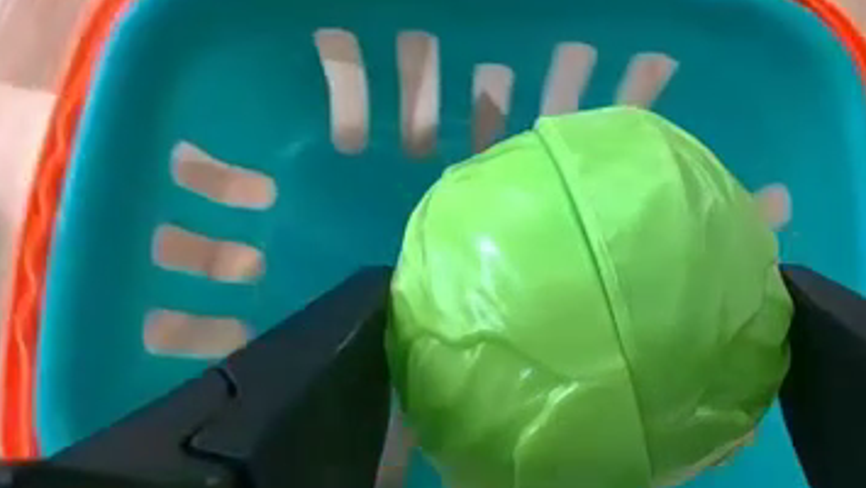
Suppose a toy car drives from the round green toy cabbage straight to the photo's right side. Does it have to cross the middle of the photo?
No.
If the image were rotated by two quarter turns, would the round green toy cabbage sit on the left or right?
Left.
